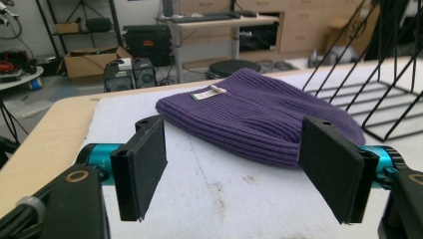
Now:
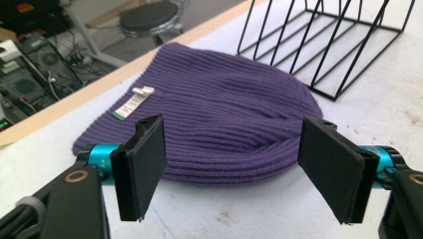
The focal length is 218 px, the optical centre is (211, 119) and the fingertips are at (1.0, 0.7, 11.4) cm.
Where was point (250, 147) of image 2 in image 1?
[289, 139]
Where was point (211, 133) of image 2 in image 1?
[261, 120]
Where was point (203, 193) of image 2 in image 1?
[237, 160]
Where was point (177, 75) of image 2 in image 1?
[246, 88]
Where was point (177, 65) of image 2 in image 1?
[249, 82]
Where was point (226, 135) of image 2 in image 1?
[273, 124]
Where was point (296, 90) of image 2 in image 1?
[345, 118]
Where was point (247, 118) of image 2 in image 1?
[294, 121]
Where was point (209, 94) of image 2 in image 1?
[268, 103]
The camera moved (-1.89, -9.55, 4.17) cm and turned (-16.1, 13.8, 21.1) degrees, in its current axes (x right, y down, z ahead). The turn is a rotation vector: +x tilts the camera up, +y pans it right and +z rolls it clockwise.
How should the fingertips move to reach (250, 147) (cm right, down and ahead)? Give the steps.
In image 1: (289, 139)
Lens distortion: small
With the camera's turn undone = (289, 139) rotated by (16.1, -13.8, -21.1) degrees = (226, 59)
Shift in y = 59 - 147 = -88 px
Pixels from centre = 59 - 119 = -60 px
Depth = (focal length * move down - pixels from centre * move ahead) / shift = (218 * (-9.55) - (-60) * 4.17) / (-88) = (-2081.9 - (-250.2)) / (-88) = -1831.7 / (-88) = 20.8 cm
Right of the camera = (x - centre x) * depth / focal length = (250 - 211) * 20.8 / 218 = 3.7 cm
Down from the camera = (y - centre y) * depth / focal length = (147 - 119) * 20.8 / 218 = 2.7 cm
From the fingertips = (right, down, depth) - fingertips = (3.7, 2.7, 20.8) - (1.0, 0.7, 11.4) = (2.7, 2.0, 9.4) cm
Is that point where the fingertips would close? no
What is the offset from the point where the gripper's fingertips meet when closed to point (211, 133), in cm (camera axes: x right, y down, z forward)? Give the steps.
In image 1: (261, 120)
Lens distortion: small
With the camera's turn undone = (261, 120) rotated by (16.1, -13.8, -21.1) degrees = (195, 50)
Shift in y = 50 - 133 = -83 px
Pixels from centre = 50 - 119 = -69 px
Depth = (focal length * move down - pixels from centre * move ahead) / shift = (218 * (-9.55) - (-69) * 4.17) / (-83) = (-2081.9 - (-287.73)) / (-83) = -1794.17 / (-83) = 21.6 cm
Right of the camera = (x - centre x) * depth / focal length = (211 - 211) * 21.6 / 218 = 0.0 cm
Down from the camera = (y - centre y) * depth / focal length = (133 - 119) * 21.6 / 218 = 1.4 cm
From the fingertips = (right, down, depth) - fingertips = (0.0, 1.4, 21.6) - (1.0, 0.7, 11.4) = (-1.0, 0.7, 10.2) cm
Is that point where the fingertips would close? no
